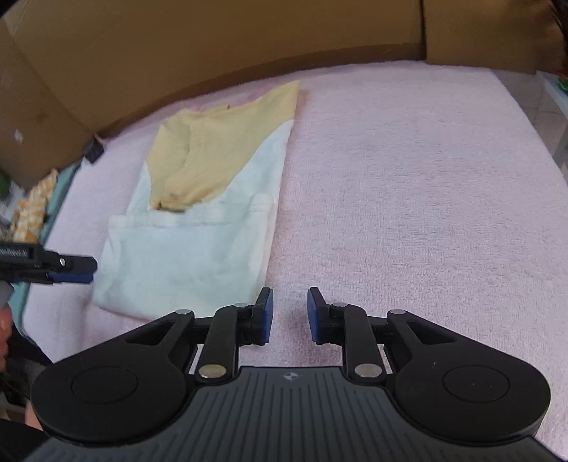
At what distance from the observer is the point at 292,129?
0.264 metres

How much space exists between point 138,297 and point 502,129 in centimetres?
39.1

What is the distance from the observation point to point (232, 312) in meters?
0.092

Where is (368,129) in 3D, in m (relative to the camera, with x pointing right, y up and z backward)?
(0.075, 0.103, -0.233)

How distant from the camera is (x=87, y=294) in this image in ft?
0.803

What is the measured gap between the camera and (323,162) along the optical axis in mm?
229

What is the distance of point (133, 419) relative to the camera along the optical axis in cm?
3.7

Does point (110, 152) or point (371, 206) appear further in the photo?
point (110, 152)

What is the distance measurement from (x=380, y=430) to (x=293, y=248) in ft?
0.527

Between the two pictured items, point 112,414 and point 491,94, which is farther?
point 491,94

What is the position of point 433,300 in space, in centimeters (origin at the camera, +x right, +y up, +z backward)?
(9.0, -4.0, -14.7)

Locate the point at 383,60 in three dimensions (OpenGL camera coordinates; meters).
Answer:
(0.126, 0.238, -0.285)

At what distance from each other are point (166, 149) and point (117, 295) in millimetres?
190

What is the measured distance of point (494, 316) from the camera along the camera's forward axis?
0.127 metres

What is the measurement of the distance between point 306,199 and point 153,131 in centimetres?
33.4

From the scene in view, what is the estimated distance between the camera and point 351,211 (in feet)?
0.645

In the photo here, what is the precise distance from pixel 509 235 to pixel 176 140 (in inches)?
14.49

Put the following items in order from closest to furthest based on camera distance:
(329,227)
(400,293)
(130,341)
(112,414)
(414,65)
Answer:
1. (112,414)
2. (130,341)
3. (400,293)
4. (329,227)
5. (414,65)

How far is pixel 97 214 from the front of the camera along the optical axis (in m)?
0.331

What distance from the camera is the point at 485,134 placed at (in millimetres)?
193

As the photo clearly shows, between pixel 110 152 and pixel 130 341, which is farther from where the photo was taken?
pixel 110 152

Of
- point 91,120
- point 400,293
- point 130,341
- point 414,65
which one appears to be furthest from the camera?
point 91,120

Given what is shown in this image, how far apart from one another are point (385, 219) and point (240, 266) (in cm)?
11.0
